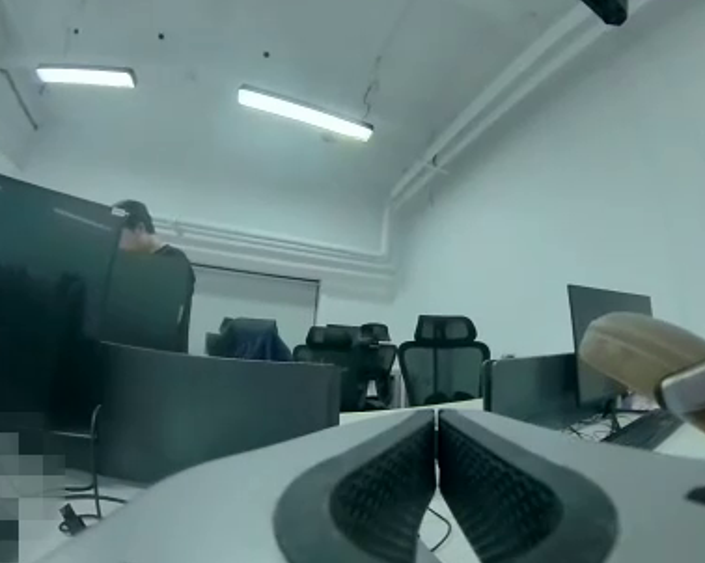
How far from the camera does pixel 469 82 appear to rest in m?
2.101

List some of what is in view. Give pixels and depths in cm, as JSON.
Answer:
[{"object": "case", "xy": [651, 347], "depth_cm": 12.1}]

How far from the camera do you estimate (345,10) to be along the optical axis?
1719 mm

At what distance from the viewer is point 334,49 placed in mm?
2091

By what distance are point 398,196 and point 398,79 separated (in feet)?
4.588

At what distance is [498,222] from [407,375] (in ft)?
4.826

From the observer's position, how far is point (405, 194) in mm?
3210

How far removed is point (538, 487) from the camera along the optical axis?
56mm

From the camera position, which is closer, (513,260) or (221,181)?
(513,260)

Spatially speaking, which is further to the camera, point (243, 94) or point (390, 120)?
point (390, 120)

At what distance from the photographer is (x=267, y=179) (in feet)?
11.789

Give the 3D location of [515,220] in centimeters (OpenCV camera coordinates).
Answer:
(122.6, -46.6, 186.3)

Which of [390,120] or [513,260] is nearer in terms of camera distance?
[513,260]

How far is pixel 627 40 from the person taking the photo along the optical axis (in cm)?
88.4

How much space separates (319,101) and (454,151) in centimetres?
151.3

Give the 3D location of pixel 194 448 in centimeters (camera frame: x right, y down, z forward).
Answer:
(-28.3, 28.3, 44.4)

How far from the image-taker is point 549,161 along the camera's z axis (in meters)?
1.580

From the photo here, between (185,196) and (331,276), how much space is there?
6.850ft
